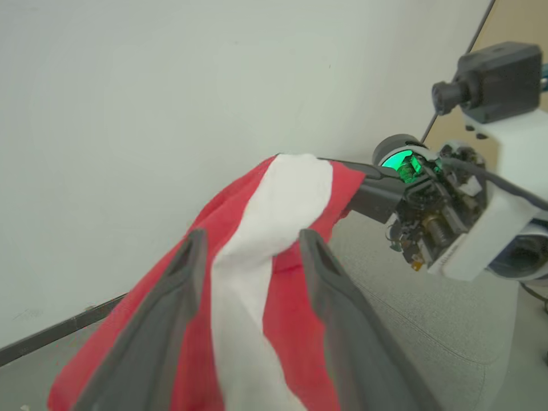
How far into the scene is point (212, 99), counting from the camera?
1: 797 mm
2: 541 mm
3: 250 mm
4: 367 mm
2
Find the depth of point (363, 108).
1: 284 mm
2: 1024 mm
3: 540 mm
2
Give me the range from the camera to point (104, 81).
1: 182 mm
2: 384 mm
2
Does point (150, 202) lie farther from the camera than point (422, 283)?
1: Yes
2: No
1
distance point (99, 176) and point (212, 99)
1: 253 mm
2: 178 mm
1
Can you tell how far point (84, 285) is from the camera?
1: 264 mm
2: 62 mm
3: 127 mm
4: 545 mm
4
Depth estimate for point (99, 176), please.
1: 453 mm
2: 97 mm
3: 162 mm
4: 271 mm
1
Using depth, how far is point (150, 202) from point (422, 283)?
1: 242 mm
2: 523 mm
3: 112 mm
2
